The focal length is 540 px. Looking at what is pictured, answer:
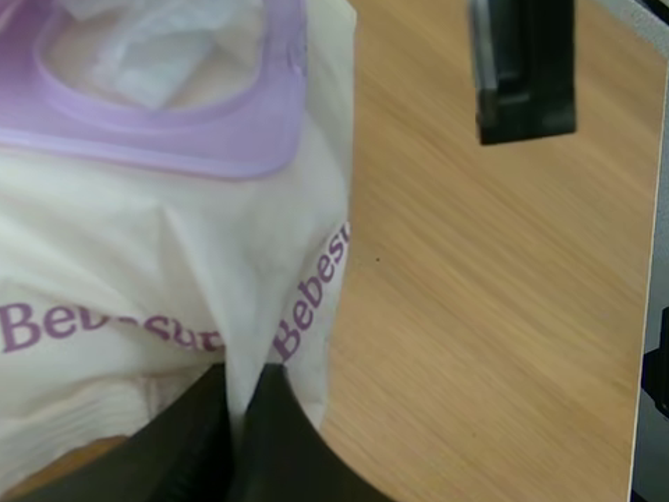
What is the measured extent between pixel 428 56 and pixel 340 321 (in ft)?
0.706

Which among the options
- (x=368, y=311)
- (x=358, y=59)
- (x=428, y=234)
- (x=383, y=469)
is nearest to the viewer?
(x=383, y=469)

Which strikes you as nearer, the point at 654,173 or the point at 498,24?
the point at 498,24

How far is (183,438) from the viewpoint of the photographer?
0.293 ft

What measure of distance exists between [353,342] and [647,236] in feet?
0.833

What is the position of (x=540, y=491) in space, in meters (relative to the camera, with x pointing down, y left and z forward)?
(0.091, -0.077, 0.208)

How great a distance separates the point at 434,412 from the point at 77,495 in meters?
0.157

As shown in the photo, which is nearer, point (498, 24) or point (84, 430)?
point (498, 24)

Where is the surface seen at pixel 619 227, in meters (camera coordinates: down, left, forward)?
(-0.015, -0.178, 0.346)

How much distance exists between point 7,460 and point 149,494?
3.44 inches

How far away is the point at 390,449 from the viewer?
0.187 metres

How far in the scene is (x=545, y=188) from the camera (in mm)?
328

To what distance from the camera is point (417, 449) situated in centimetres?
19.2

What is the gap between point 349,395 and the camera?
0.621ft

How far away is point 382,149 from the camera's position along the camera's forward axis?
273 mm

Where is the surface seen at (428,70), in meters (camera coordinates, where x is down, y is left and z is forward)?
(-0.112, -0.058, 0.338)

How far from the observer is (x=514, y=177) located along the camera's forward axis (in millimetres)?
319

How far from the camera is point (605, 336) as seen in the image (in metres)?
0.279

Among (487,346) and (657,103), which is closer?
(487,346)

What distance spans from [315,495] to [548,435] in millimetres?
187

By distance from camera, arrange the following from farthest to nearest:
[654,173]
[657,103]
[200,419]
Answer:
1. [657,103]
2. [654,173]
3. [200,419]

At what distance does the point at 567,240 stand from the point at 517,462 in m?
0.145

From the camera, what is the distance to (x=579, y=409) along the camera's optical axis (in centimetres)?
24.2
